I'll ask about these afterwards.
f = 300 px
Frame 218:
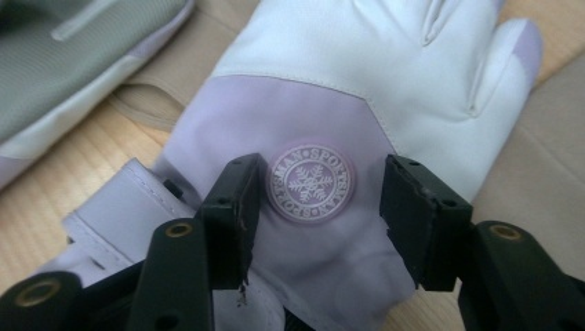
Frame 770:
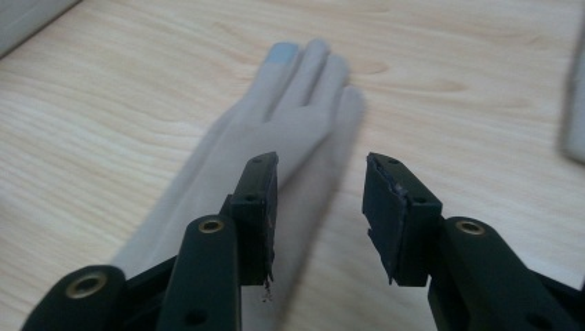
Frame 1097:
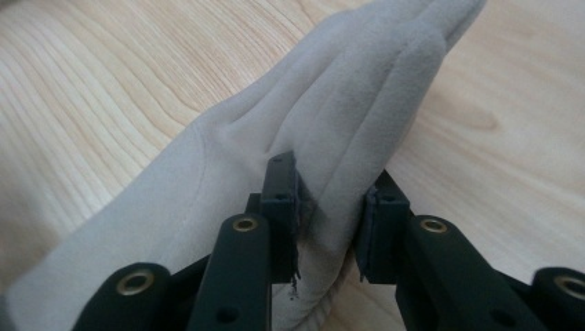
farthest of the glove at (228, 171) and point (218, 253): glove at (228, 171)
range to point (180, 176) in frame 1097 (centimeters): 12.3
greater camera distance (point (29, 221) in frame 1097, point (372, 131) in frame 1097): point (29, 221) in frame 1097
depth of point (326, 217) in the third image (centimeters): 8.8
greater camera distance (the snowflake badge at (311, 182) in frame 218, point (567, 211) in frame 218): point (567, 211) in frame 218
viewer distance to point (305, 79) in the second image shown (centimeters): 18.5
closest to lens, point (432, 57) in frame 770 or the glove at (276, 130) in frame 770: glove at (276, 130) in frame 770
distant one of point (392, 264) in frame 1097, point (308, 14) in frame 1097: point (308, 14) in frame 1097
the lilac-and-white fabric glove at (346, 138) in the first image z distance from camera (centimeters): 9.4
